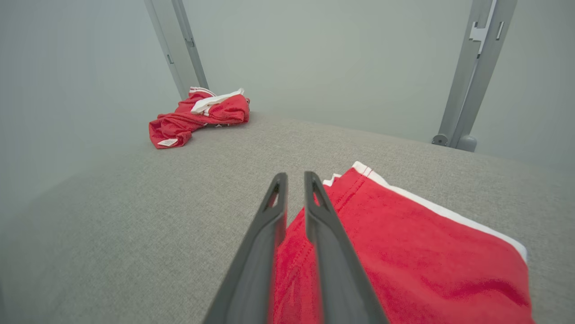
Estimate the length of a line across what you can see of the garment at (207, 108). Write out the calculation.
Physical size ≈ 19.4 cm
Edges: (149, 130), (243, 96)
Size in pixels = √((243 - 149)² + (130 - 96)²) = 100 px
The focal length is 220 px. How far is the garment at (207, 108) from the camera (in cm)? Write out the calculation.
Depth = focal length · physical size / size in pixels = 220 · 19.4 / 100 = 42.7 cm
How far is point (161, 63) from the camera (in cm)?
77.0
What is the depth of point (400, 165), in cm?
28.0
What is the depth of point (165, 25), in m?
0.760
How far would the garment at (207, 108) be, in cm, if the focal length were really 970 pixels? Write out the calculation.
Depth = focal length · physical size / size in pixels = 970 · 19.4 / 100 = 188.2 cm
